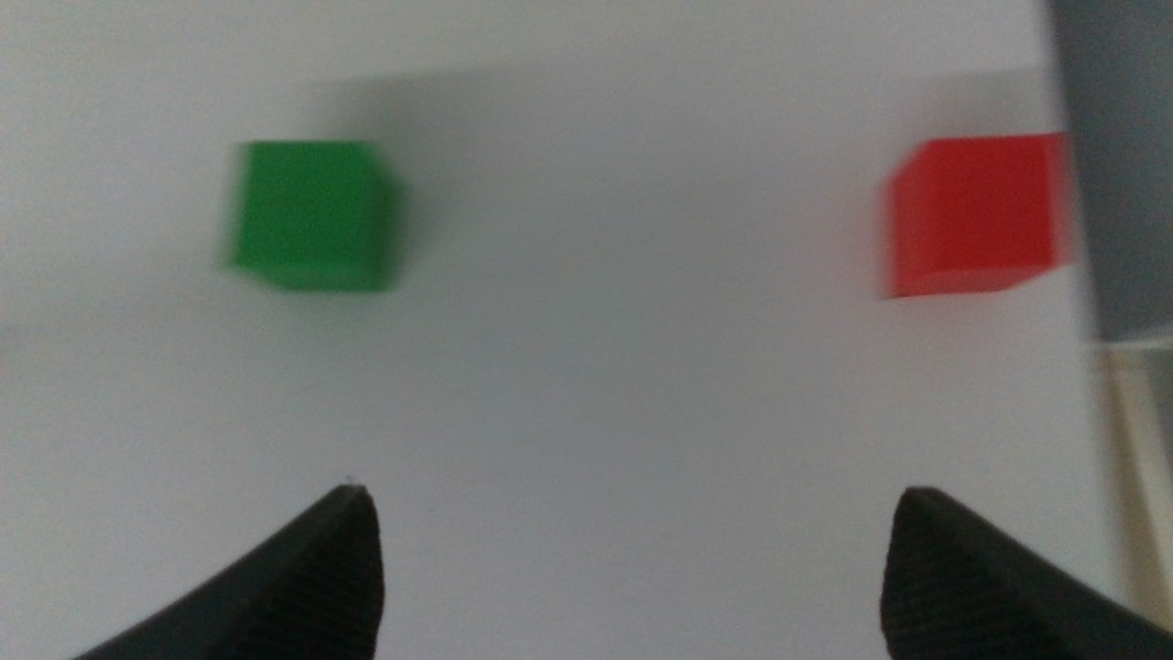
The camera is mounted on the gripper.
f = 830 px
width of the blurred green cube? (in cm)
about 6.9 cm
